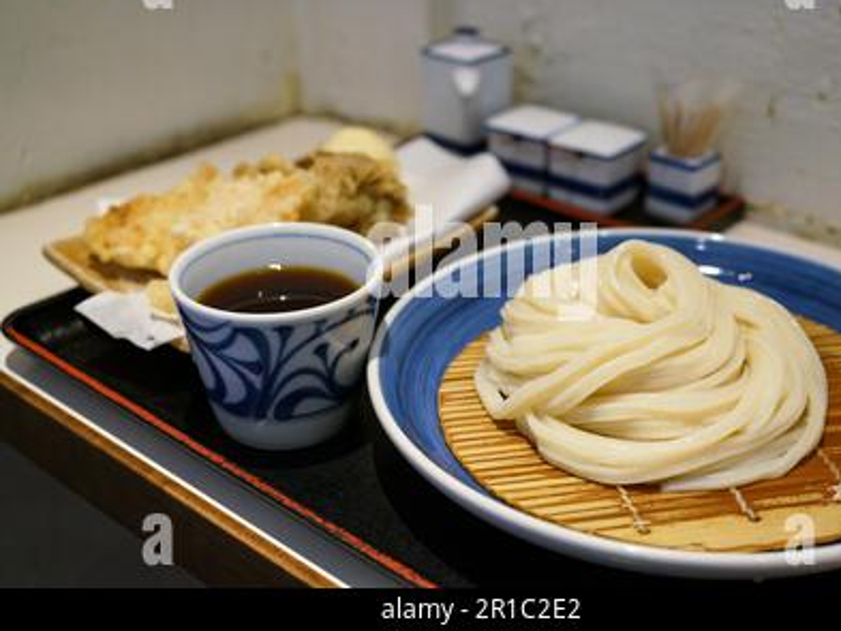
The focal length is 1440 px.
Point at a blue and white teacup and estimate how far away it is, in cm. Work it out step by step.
Position in the image: (279, 345)
Opposite edges: (277, 448), (281, 223)
Size in pixels = sqrt((281 - 277)^2 + (448 - 223)^2) = 225 px
Actual size ≈ 9.3 cm
Depth = focal length * actual size / size in pixels = 1440 * 9.3 / 225 = 59.5 cm
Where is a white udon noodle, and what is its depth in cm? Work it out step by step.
Position in the image: (655, 375)
Opposite edges: (488, 341), (822, 409)
Size in pixels = sqrt((822 - 488)^2 + (409 - 341)^2) = 341 px
Actual size ≈ 14.2 cm
Depth = focal length * actual size / size in pixels = 1440 * 14.2 / 341 = 60.0 cm
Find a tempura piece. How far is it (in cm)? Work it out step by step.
Position in the image: (193, 214)
Opposite edges: (88, 244), (311, 182)
Size in pixels = sqrt((311 - 88)^2 + (244 - 182)^2) = 231 px
Actual size ≈ 11.6 cm
Depth = focal length * actual size / size in pixels = 1440 * 11.6 / 231 = 72.3 cm
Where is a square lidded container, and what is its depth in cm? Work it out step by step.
Position in the image: (463, 88)
Opposite edges: (450, 146), (476, 31)
Size in pixels = sqrt((476 - 450)^2 + (146 - 31)^2) = 118 px
Actual size ≈ 7.2 cm
Depth = focal length * actual size / size in pixels = 1440 * 7.2 / 118 = 87.9 cm
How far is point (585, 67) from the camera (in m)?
0.873
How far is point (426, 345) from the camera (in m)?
0.651
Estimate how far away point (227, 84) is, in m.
0.957
